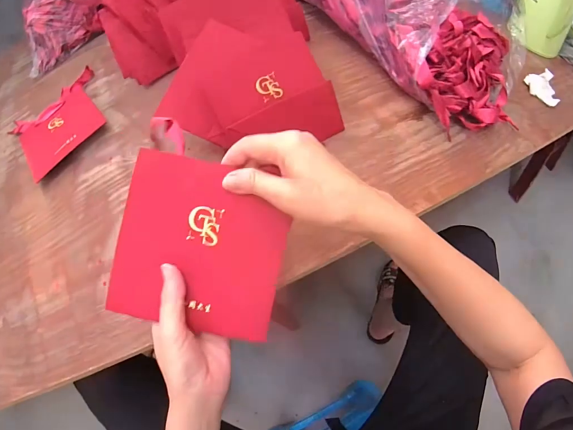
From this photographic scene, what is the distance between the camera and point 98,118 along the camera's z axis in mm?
444

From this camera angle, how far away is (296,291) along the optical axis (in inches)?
32.75

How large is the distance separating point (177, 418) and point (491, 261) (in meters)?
0.444

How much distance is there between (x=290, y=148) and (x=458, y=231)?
0.320 meters

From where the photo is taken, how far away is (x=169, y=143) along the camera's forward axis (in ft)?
0.926

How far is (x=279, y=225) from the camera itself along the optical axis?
0.295m

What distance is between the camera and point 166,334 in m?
0.242

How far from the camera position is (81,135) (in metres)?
0.431

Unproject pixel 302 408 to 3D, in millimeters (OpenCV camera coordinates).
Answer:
(35, 465, 744)

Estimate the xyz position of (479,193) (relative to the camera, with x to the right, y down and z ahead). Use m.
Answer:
(0.623, -0.078, 1.002)

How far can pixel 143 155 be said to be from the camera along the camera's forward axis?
0.895 feet

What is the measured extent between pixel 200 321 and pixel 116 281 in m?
0.077

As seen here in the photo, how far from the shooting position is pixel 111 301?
0.829ft

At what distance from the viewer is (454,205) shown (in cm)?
100.3

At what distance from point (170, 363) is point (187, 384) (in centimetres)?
2.1

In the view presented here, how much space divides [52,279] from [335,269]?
2.076 feet

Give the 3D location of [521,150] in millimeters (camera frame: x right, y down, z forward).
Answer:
(345, -101, 420)
